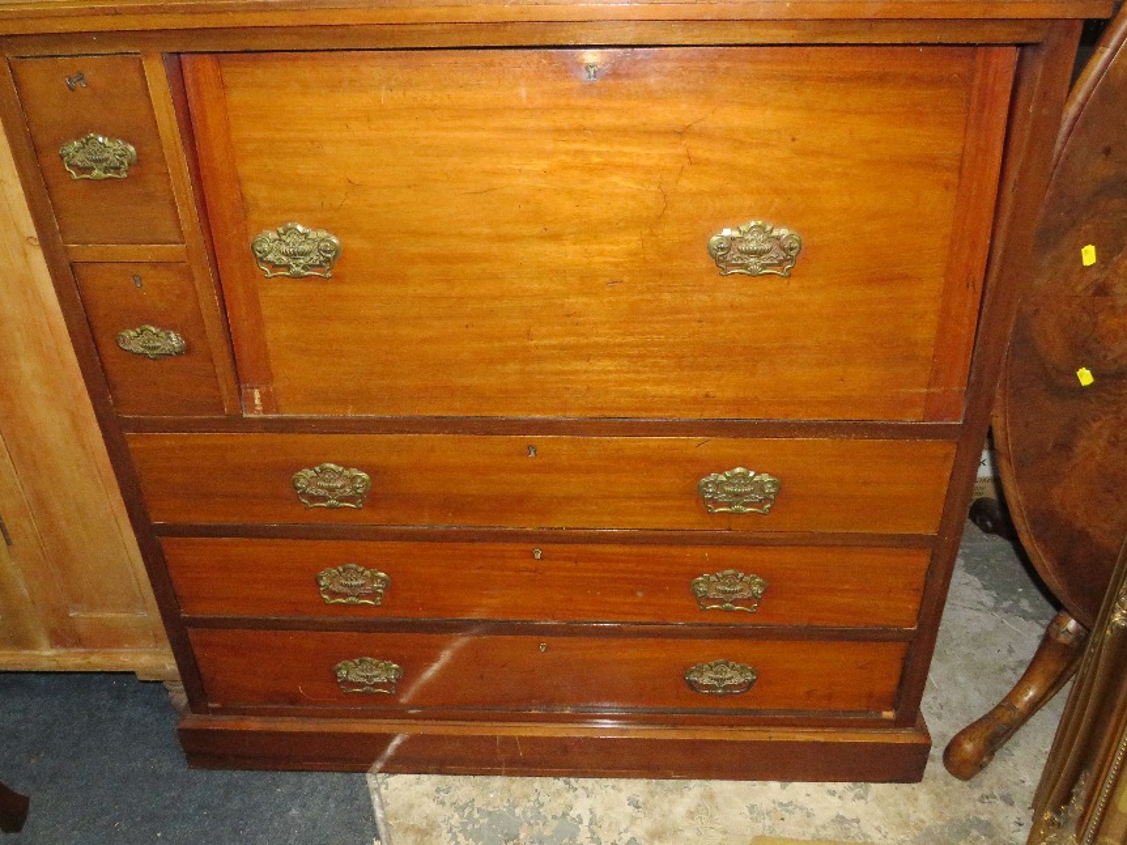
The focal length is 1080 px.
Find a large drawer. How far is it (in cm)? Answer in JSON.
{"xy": [604, 229], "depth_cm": 118.5}
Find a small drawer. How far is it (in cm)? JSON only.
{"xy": [545, 479], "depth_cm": 134.2}
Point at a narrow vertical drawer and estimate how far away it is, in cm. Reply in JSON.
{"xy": [105, 147], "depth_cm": 115.2}
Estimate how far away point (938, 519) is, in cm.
134.1
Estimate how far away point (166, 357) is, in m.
1.270
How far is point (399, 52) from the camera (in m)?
1.115
